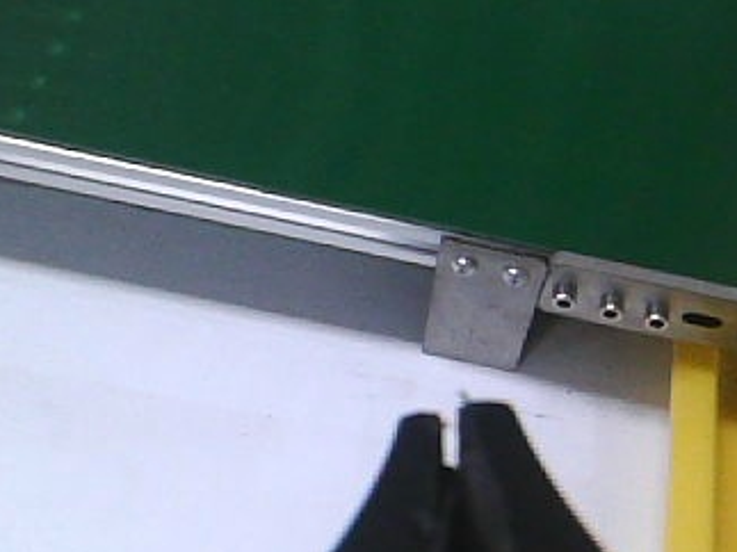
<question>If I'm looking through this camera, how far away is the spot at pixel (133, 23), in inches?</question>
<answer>About 14.6 inches.</answer>
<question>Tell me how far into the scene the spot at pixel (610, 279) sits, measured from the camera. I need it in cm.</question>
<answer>About 33.0 centimeters.</answer>
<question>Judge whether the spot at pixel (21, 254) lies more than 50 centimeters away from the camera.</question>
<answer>No.</answer>
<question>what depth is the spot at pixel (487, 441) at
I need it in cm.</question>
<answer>About 10.5 centimeters.</answer>
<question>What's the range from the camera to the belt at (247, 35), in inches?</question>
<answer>About 14.6 inches.</answer>
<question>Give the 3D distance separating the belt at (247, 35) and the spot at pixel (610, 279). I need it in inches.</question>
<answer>About 5.7 inches.</answer>
